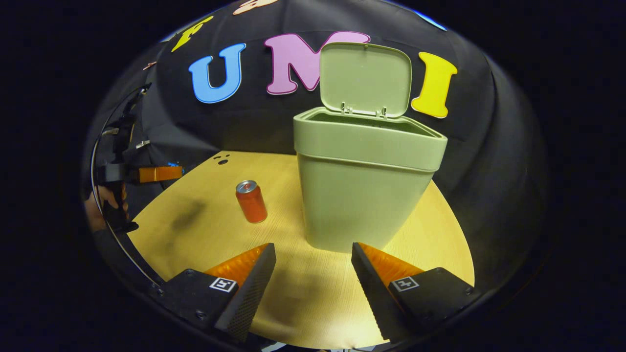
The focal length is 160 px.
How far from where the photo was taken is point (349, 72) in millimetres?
243

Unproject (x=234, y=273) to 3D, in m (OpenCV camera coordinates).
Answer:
(-0.056, 0.074, 0.083)

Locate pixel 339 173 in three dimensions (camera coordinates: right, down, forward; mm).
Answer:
(31, -11, 188)

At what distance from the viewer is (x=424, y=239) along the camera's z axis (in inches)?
12.30

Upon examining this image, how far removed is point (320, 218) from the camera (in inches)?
10.03

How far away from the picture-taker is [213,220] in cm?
38.4

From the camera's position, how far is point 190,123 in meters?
0.608

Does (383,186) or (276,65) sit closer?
(383,186)

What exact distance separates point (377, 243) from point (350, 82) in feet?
1.217

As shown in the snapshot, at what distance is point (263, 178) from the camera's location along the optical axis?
22.42 inches

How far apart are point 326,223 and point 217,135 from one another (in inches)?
29.94

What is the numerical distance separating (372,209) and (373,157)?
9.2 cm

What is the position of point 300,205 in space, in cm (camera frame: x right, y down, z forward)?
(-4.0, 8.0, 45.1)

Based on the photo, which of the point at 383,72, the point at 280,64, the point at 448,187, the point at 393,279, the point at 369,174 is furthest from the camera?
the point at 448,187

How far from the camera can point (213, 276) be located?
0.066 metres

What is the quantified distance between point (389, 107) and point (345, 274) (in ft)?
1.336

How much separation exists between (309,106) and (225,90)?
1.179ft

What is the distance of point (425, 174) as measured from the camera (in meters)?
0.159

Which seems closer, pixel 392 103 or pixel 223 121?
pixel 392 103

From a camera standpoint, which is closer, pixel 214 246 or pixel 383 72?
pixel 383 72

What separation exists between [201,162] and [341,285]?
1.004 metres

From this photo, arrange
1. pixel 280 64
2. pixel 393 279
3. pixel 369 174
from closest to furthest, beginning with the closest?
pixel 393 279 → pixel 369 174 → pixel 280 64

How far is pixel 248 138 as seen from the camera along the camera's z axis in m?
0.672
